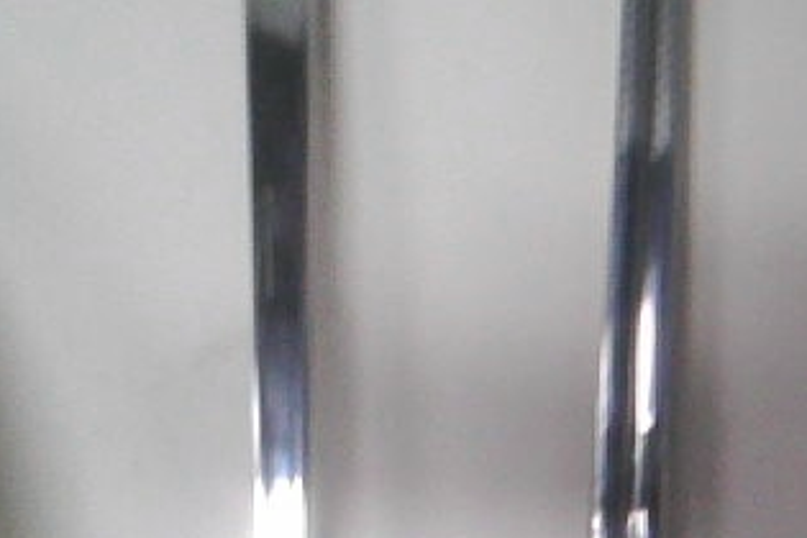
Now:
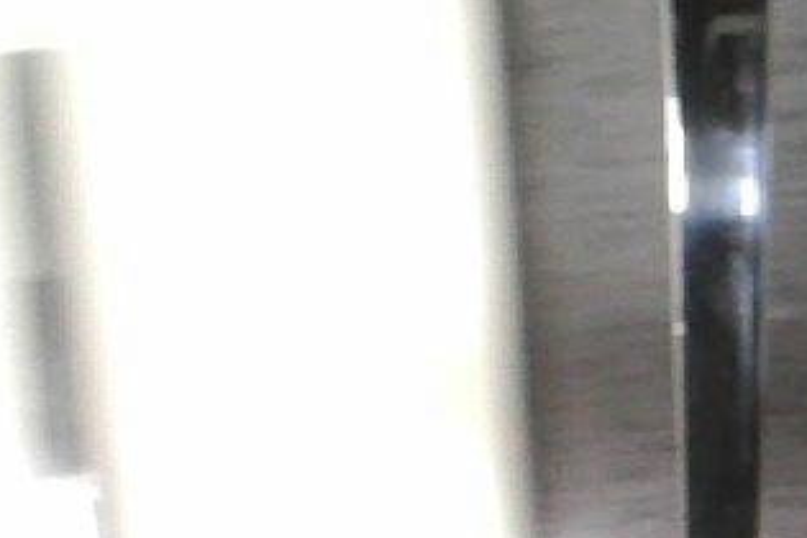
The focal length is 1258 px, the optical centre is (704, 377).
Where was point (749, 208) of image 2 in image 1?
moved
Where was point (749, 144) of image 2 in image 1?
moved
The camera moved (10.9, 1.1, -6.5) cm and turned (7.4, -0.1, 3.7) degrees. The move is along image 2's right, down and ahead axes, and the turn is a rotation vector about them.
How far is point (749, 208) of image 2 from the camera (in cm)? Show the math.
Same point in image 1: it moved, so can't triangulate
Estimated depth ≈ 8.5 cm
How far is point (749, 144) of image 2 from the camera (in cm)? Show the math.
Same point in image 1: it moved, so can't triangulate
Estimated depth ≈ 8.1 cm
